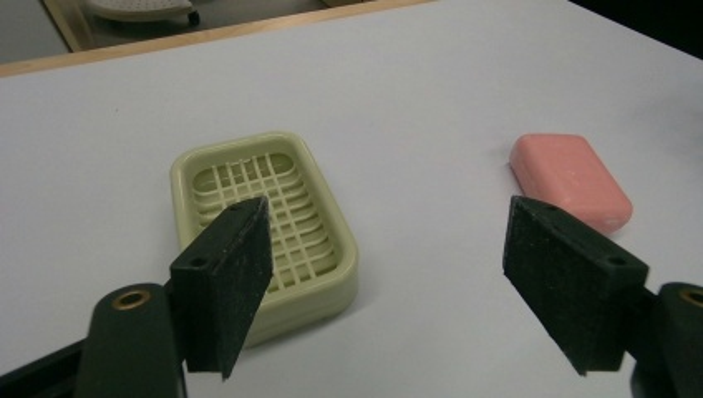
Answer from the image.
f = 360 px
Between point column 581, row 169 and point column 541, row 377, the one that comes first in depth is point column 541, row 377.
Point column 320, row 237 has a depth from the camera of 207 mm.
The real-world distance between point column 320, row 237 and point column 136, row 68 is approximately 278 mm.
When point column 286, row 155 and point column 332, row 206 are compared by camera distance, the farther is point column 286, row 155.
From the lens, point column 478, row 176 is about 272 mm away.
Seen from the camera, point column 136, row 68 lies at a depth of 345 mm.
